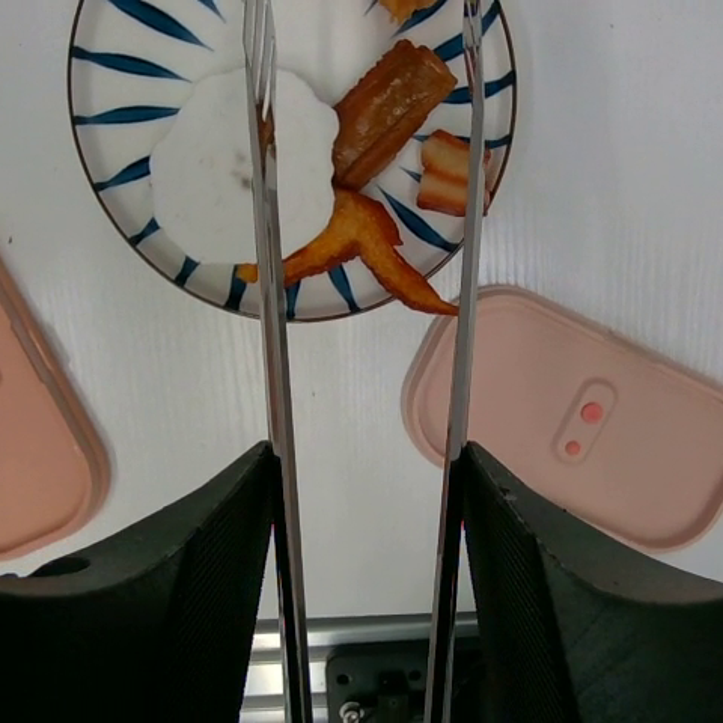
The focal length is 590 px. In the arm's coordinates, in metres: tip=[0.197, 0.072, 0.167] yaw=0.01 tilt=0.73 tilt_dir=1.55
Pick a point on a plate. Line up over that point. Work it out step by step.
Plate: pixel (140, 53)
Where the gripper would land: (361, 363)
Gap right in the picture ~ -0.104 m
Gap up in the picture ~ 0.147 m
Picture right, in the arm's axes = (cos(yaw), sin(yaw)) = (cos(0.01), sin(0.01)) = (1.000, 0.010)
Picture up, in the arm's axes = (-sin(yaw), cos(yaw)) = (-0.010, 1.000)
Move = gap right * picture right + gap up * picture up = -0.104 * (1.000, 0.010) + 0.147 * (-0.010, 1.000) = (-0.105, 0.146) m
Goal = tip + move = (0.197, 0.072) + (-0.105, 0.146) = (0.092, 0.218) m
Length of the move = sqrt((-0.105)**2 + 0.146**2) = 0.180 m
Lined up to begin with (within 0.02 m)? 0.180 >= 0.02, so no
